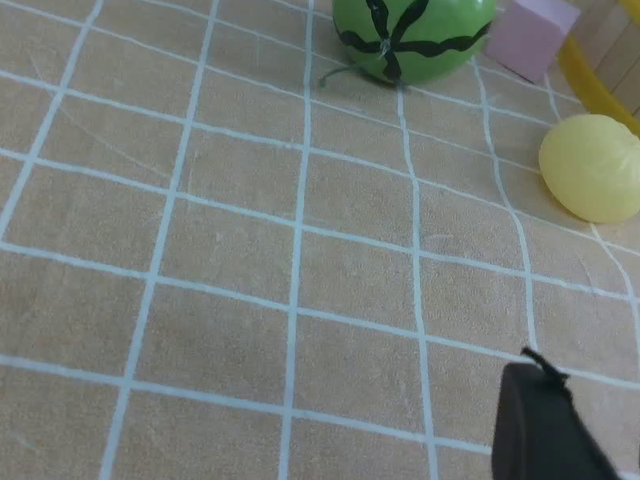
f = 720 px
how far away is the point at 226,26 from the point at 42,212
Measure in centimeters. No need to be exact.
15
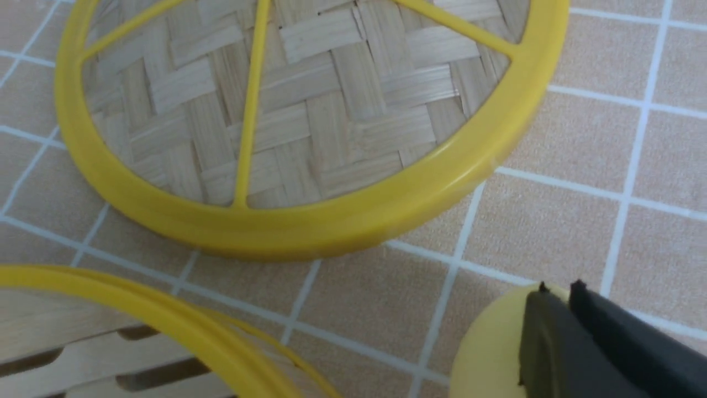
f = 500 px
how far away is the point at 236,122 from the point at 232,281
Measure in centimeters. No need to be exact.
6
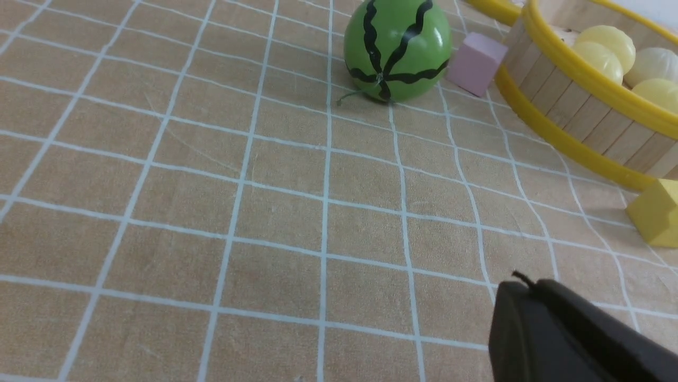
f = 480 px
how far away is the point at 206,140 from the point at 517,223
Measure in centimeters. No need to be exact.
20
